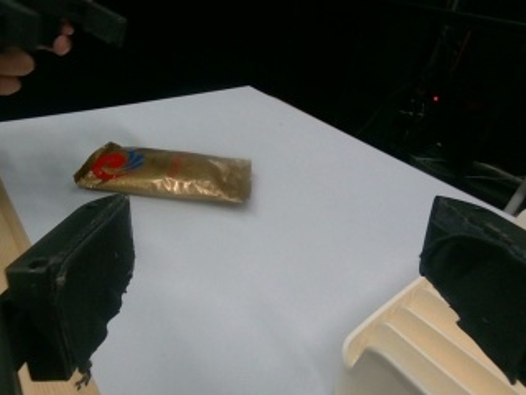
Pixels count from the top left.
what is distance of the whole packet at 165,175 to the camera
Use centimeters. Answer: Around 40.3 centimeters.
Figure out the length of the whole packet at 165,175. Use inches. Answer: Roughly 7.8 inches at its longest.
